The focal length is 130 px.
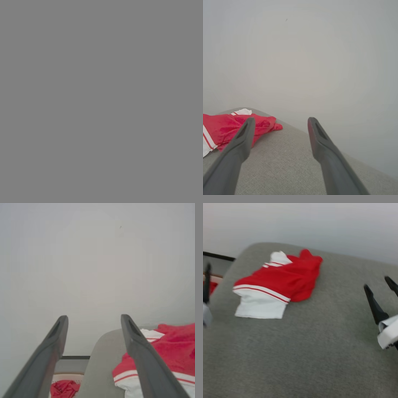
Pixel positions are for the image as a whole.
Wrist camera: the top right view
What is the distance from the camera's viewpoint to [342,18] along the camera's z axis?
0.403 metres

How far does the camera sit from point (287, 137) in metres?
0.395

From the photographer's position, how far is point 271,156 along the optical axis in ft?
1.034

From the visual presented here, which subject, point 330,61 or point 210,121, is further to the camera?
point 330,61

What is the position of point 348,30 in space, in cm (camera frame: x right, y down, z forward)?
(13.7, -19.2, 40.6)

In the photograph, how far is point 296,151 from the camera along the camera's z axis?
345 mm

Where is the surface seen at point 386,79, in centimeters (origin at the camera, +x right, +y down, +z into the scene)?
(23.2, -5.0, 40.0)

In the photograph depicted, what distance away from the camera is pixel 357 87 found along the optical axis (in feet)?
1.441

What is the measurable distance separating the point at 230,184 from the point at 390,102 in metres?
0.451

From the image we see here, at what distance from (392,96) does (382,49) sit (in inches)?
5.16

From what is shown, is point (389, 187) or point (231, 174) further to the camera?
point (389, 187)

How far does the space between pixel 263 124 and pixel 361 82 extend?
1.022 ft

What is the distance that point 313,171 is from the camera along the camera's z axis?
297 mm

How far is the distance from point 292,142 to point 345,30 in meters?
0.356

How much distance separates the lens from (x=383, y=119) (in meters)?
0.432

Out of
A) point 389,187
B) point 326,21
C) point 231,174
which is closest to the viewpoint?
point 231,174

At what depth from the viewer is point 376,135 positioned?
45.3cm
